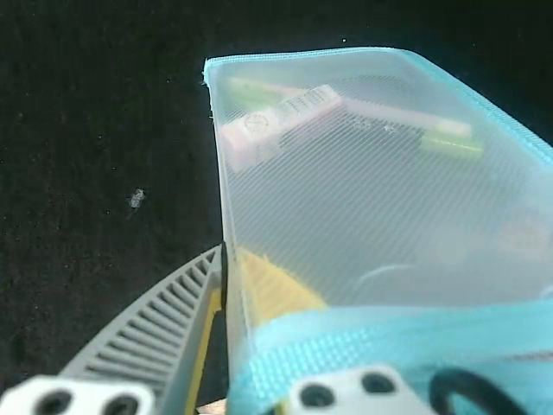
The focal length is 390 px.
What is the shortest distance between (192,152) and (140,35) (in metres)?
0.073

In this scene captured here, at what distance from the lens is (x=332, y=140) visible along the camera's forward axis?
0.193 metres

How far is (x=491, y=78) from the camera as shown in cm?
24.3

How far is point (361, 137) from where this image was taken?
0.194 metres

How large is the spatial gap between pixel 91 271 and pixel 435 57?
25.0 cm

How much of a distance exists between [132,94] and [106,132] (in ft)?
0.091

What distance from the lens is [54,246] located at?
24.7 centimetres

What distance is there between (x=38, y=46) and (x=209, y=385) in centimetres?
23.4

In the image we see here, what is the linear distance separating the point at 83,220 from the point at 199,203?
0.072m

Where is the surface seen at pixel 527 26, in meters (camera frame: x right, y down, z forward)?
(0.159, -0.107, 0.239)

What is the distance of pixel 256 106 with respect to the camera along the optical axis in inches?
7.57

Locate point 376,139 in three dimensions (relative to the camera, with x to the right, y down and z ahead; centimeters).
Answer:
(5.4, -3.1, 19.4)

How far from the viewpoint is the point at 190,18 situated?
0.753 feet

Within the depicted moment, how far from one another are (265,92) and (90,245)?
0.483 feet

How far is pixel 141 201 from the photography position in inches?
9.61

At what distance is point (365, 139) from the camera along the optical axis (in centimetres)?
19.4

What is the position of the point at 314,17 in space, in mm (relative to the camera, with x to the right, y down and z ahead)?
(28, -109, 234)

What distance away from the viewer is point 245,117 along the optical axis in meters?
0.191
